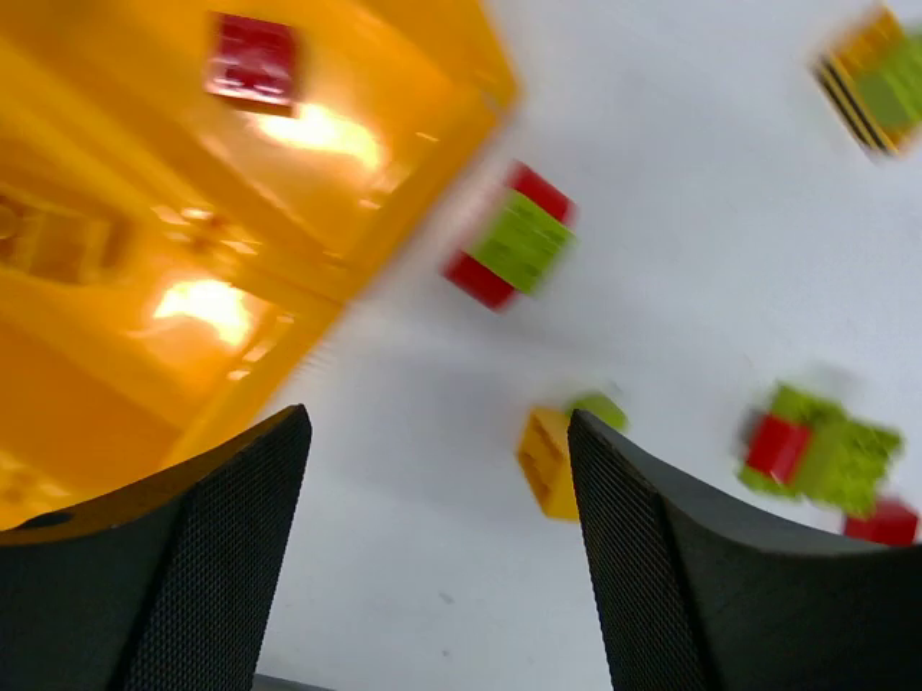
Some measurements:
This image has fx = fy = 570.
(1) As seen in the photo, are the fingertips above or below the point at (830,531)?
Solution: The fingertips appear above the point at (830,531) in the photo.
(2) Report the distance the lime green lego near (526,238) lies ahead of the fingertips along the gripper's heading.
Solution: It's 9.8 centimetres.
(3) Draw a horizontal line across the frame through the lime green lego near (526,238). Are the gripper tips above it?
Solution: No.
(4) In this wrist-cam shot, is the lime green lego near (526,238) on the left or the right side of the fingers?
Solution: Right, I think.
